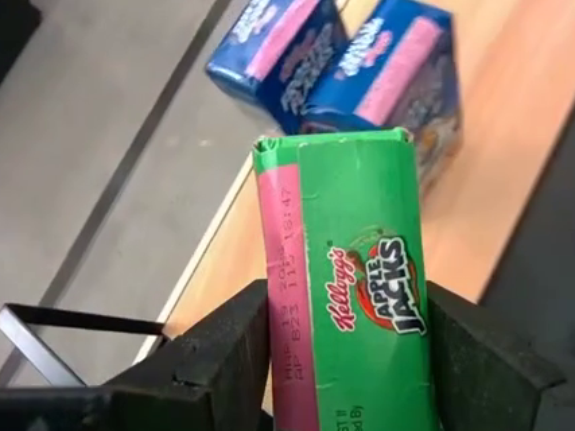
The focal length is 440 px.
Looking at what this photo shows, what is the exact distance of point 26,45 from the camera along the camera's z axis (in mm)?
2170

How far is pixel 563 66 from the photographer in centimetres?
28.4

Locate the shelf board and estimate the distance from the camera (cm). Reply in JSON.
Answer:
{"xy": [515, 136], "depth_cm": 28.5}

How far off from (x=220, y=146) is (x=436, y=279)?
1.326 meters

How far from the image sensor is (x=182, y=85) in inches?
66.93

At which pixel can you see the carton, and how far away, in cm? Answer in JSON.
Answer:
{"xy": [344, 329], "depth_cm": 8.4}

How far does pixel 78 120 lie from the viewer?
6.127 feet

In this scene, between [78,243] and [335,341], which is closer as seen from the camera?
[335,341]

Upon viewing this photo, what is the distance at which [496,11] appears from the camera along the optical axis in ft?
1.029

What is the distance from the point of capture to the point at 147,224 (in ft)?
5.098

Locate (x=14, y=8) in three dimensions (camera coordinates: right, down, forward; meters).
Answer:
(-1.270, -0.962, 2.074)

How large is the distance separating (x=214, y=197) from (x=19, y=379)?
0.962 metres

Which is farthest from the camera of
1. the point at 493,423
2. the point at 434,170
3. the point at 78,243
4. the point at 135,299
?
the point at 78,243

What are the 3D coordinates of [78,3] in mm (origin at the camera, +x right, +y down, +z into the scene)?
(-999, -1017, 2127)

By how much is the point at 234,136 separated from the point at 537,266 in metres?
1.315

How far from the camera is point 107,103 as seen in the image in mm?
1834

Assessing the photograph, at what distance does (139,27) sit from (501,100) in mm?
1933

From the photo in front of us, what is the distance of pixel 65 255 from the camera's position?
5.446ft

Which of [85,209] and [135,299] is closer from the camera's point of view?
[135,299]
